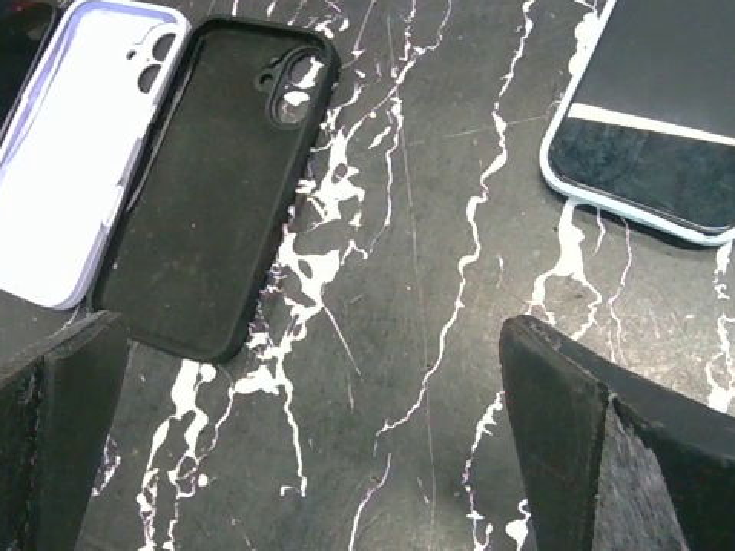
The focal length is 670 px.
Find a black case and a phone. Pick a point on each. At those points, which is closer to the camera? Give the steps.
Black case: pixel (192, 247), depth ≈ 29.0 cm
Phone: pixel (675, 120), depth ≈ 23.7 cm
Compare the depths: 23.7 < 29.0
Closer: phone
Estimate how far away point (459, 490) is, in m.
0.238
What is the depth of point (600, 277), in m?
0.242
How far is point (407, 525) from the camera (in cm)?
24.0
